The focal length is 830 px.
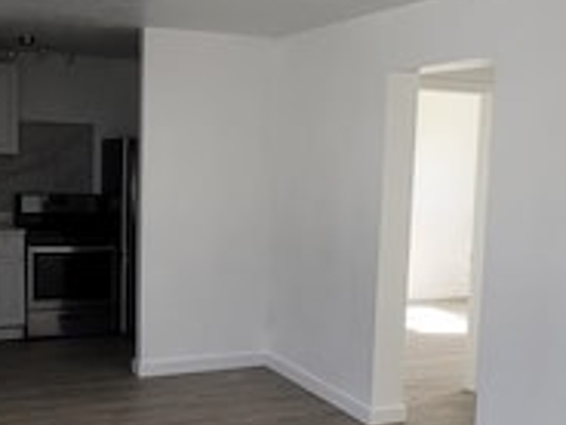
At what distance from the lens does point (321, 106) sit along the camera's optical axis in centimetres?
494

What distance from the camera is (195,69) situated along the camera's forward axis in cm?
518

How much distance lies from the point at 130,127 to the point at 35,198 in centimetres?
100

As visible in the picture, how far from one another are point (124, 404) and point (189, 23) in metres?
2.22

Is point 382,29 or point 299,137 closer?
point 382,29

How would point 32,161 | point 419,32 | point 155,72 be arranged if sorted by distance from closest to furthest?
point 419,32 < point 155,72 < point 32,161

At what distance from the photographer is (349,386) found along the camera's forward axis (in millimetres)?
4705

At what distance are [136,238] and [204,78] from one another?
3.86ft

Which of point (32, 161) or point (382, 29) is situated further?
point (32, 161)

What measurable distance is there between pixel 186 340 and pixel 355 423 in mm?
1343

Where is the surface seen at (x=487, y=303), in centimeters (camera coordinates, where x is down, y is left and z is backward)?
(40, -88, -367)

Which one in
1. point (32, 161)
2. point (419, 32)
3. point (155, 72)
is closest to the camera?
point (419, 32)

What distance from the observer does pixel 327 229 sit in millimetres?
4911

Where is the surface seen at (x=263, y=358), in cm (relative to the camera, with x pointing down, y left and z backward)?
(98, 15, -556)

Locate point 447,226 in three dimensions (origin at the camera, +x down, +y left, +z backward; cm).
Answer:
(16, -171, -894)

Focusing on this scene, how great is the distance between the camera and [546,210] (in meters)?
3.37

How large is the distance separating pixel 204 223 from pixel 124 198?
3.66ft

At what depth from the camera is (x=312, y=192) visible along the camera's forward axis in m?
5.06

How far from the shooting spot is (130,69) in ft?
22.7

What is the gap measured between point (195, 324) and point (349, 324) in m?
1.13

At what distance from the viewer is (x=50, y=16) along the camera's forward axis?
15.0 feet

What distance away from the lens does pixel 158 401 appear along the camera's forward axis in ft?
15.5

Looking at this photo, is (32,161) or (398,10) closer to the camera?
(398,10)
